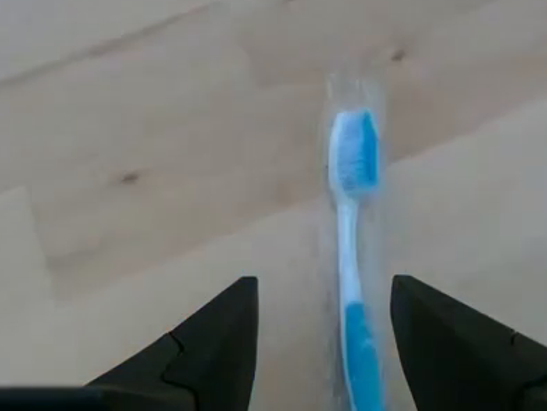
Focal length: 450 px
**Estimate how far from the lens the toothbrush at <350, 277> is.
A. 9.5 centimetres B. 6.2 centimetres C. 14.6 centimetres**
C

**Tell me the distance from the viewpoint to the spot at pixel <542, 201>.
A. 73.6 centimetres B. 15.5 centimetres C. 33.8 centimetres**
B

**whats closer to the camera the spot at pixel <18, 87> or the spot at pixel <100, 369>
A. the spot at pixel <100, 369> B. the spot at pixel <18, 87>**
A

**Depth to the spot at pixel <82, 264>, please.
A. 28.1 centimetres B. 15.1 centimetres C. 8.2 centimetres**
B

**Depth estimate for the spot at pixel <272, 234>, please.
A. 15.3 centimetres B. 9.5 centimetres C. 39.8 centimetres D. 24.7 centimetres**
A

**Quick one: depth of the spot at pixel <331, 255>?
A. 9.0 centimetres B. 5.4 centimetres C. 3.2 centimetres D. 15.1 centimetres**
D

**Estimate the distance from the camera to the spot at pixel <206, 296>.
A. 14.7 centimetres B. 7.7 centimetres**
A

